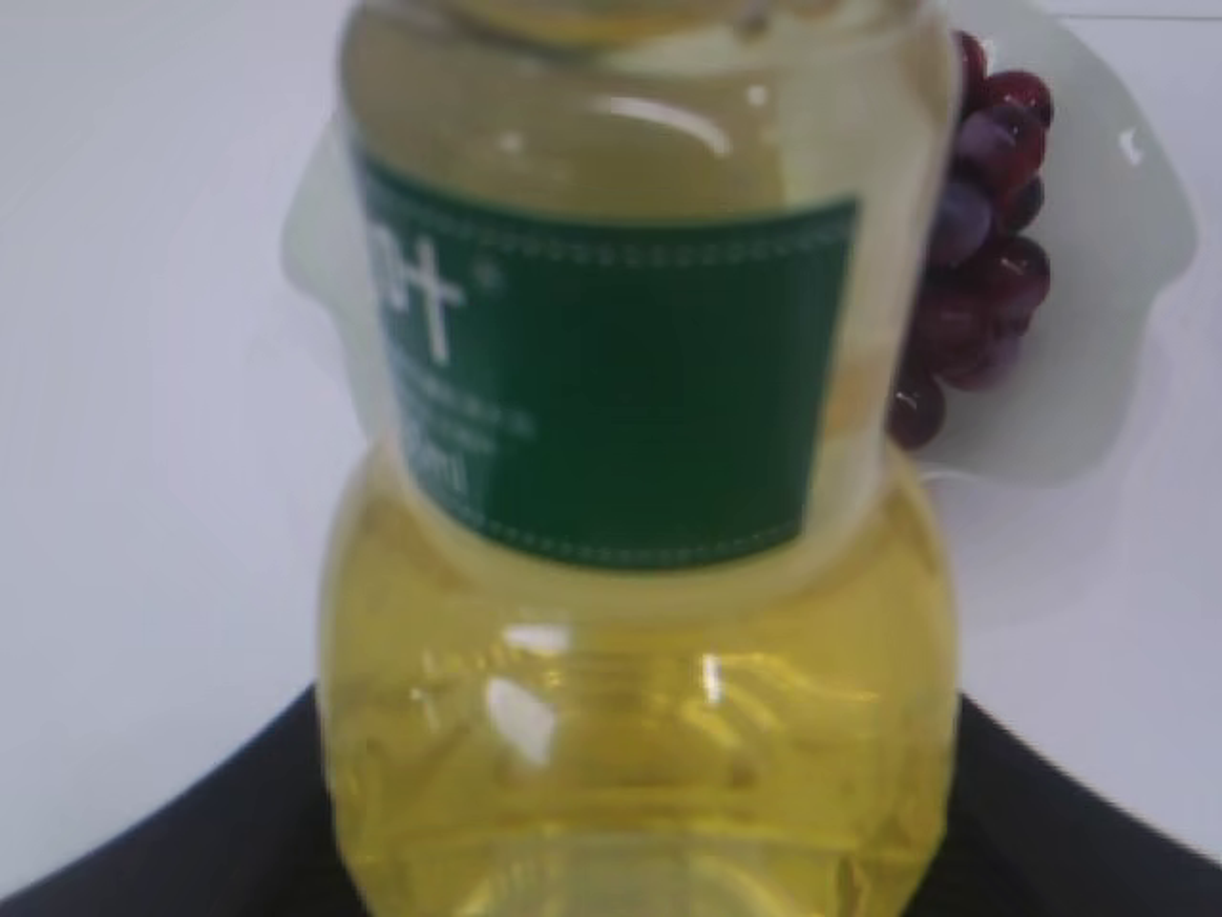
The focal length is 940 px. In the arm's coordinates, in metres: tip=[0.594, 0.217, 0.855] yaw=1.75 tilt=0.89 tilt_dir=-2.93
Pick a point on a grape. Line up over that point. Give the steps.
Grape: at (1020, 86)
Going straight down, the gripper lands at: (640, 806)
Error right in the picture ≈ 0.087 m
Error up in the picture ≈ 0.140 m
Picture right, in the arm's axes = (cos(yaw), sin(yaw)) = (cos(1.75), sin(1.75)) = (-0.178, 0.984)
Picture up, in the arm's axes = (-sin(yaw), cos(yaw)) = (-0.984, -0.178)
Move = error right * picture right + error up * picture up = 0.087 * (-0.178, 0.984) + 0.140 * (-0.984, -0.178) = (-0.153, 0.061) m
Goal = tip + move = (0.594, 0.217) + (-0.153, 0.061) = (0.441, 0.278) m
Length of the move = sqrt((-0.153)^2 + 0.061^2) = 0.165 m
Lined up before moving (within 0.02 m)? 0.165 >= 0.02, so no
